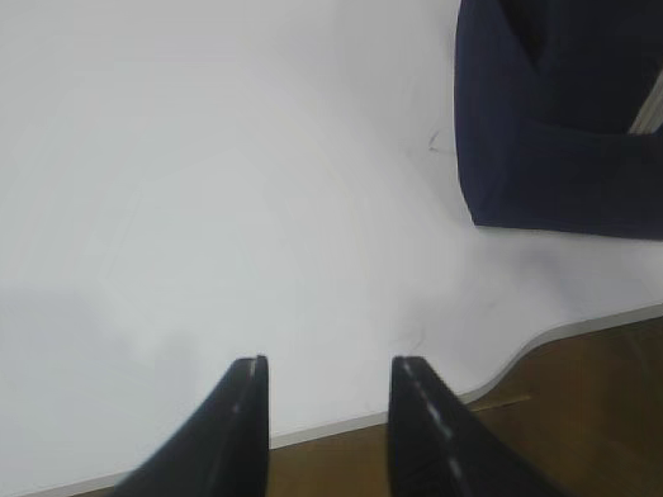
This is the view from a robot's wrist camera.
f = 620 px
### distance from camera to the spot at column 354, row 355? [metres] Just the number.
0.352

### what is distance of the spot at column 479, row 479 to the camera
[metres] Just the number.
0.078

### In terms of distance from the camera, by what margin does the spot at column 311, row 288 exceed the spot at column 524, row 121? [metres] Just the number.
0.067

